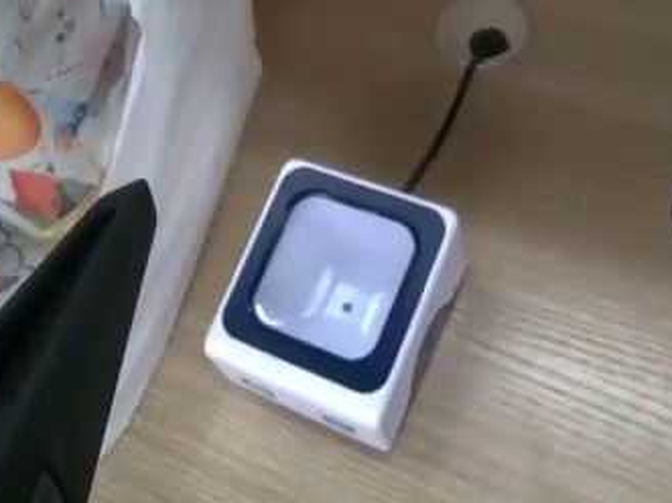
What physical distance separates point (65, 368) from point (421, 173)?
1.159ft

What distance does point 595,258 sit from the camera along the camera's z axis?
39.4 cm

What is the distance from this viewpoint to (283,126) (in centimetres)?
46.4

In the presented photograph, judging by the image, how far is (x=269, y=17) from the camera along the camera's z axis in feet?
1.653

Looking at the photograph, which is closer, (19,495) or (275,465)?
(19,495)

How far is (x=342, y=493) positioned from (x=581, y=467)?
127 millimetres

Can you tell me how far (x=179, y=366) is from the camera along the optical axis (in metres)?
0.397

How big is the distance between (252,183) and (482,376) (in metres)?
0.194

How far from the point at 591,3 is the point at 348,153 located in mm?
211

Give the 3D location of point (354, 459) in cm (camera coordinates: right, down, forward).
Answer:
(1.0, 11.3, 36.4)

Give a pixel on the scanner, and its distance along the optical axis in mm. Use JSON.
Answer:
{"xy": [329, 301], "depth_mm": 335}

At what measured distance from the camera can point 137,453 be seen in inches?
14.88

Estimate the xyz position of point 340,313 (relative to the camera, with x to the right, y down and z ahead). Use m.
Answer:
(0.002, 0.031, 0.332)

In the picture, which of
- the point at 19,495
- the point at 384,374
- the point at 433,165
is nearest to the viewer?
the point at 19,495

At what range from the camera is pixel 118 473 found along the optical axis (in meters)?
0.374

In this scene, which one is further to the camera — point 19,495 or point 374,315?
point 374,315

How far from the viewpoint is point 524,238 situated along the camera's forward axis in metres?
0.405

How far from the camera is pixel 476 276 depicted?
400 millimetres
